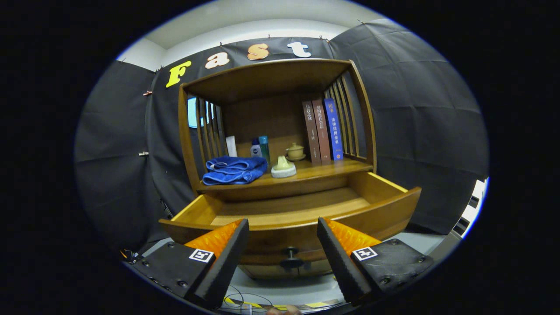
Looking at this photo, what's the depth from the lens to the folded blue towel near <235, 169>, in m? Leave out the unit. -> 0.417
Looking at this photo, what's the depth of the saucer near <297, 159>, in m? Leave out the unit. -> 0.608
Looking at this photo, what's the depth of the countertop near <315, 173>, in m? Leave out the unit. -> 0.392
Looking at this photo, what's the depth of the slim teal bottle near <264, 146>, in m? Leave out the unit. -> 0.618
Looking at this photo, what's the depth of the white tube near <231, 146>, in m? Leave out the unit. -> 0.618
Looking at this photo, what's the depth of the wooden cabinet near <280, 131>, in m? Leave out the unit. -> 0.680
